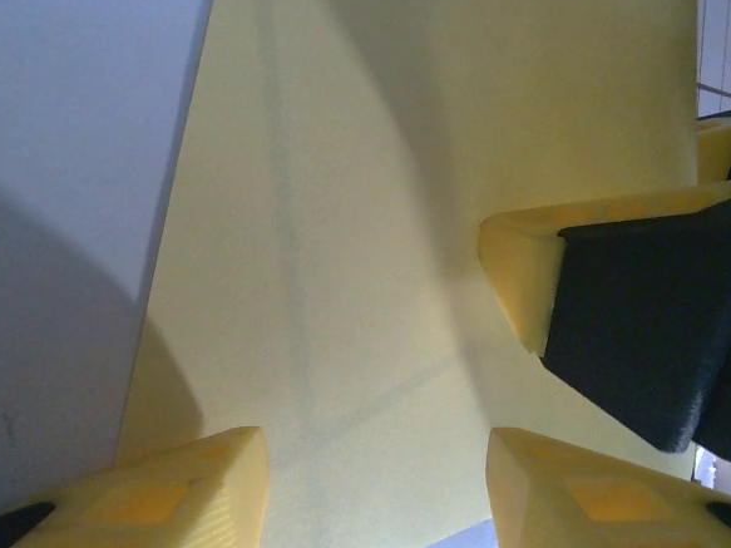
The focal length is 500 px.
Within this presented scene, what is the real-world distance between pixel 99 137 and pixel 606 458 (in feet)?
0.30

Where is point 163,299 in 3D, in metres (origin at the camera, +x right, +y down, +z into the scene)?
(-0.034, 0.004, 0.083)

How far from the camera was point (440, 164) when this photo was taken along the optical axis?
0.14 m

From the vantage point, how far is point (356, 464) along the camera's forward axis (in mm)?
123

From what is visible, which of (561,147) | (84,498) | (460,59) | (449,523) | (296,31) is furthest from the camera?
(561,147)

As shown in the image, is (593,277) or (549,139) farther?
(549,139)

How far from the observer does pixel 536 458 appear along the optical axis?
3.02 inches

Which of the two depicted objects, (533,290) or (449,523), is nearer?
(533,290)

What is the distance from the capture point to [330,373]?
113 millimetres

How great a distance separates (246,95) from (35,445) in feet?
0.22

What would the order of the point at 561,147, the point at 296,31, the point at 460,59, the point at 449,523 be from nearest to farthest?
the point at 296,31 < the point at 460,59 < the point at 449,523 < the point at 561,147

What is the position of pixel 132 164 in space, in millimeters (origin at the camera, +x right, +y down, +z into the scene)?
(-36, -17, 77)

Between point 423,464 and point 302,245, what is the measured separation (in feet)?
0.26

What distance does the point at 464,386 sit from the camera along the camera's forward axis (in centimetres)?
15.5

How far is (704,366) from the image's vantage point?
0.10 metres

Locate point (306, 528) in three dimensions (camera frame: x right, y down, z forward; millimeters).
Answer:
(-13, 58, 112)

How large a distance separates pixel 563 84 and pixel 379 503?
0.519ft

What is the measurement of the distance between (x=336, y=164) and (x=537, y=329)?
0.203 ft

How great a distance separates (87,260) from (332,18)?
6.9 cm

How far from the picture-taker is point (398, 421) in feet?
0.43

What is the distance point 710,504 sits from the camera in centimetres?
6.4

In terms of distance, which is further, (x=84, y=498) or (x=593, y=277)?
(x=593, y=277)

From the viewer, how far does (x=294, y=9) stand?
9.6cm
